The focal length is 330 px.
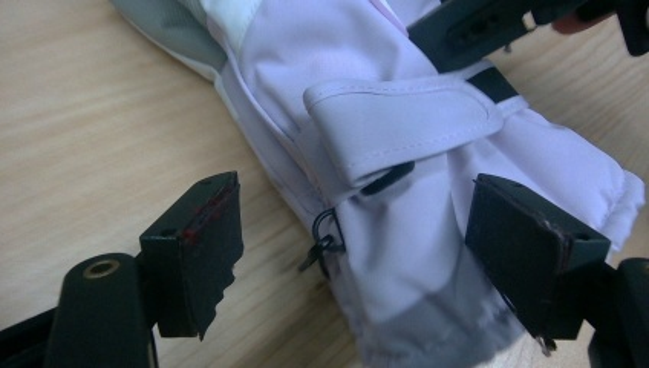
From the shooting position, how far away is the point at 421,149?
90 mm

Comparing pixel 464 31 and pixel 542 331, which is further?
pixel 464 31

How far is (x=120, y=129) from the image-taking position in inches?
6.00

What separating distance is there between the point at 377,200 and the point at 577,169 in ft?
0.233

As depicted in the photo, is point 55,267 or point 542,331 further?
point 55,267

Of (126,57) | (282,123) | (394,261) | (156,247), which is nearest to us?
(156,247)

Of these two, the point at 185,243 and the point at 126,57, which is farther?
the point at 126,57

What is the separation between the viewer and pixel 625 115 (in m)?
0.215

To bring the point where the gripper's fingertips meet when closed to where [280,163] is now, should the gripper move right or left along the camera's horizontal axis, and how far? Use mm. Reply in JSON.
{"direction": "left", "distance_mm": 26}

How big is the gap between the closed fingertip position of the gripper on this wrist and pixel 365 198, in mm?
18

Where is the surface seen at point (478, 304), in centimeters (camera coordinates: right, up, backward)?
(4.2, -3.3, -9.0)

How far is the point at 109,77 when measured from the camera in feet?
0.545

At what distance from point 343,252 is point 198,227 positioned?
0.142 feet

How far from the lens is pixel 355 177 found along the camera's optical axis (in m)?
0.085

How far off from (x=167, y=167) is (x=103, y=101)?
0.165ft

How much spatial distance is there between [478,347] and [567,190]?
5.8 centimetres

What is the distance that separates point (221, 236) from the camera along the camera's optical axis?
3.15 inches

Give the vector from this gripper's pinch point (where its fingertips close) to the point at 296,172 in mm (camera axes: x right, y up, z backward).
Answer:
(-20, 12, -9)

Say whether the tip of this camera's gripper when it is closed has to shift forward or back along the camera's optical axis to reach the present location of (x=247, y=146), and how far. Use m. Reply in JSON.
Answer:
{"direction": "forward", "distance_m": 0.045}

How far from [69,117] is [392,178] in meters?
0.151

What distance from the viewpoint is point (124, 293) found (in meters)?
0.057

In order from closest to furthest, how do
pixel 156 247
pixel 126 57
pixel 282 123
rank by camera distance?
pixel 156 247, pixel 282 123, pixel 126 57

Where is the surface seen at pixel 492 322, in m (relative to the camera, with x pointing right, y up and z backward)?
(0.045, -0.037, -0.089)

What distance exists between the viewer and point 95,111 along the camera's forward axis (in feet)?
0.509

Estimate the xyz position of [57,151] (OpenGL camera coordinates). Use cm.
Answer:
(-11.5, 1.4, -14.2)

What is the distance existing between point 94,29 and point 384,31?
0.545 ft

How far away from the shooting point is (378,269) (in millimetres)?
91
